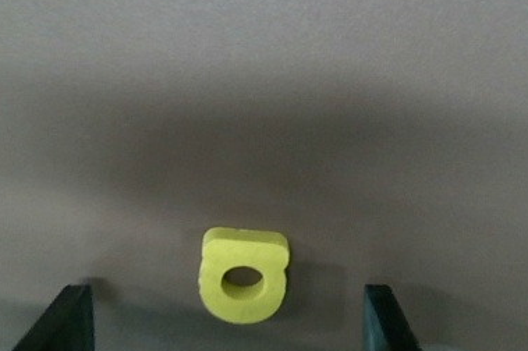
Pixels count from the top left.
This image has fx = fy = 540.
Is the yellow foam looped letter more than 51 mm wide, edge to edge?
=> no
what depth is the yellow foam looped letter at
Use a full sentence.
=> Looking through the camera, the yellow foam looped letter is about 145 mm away.
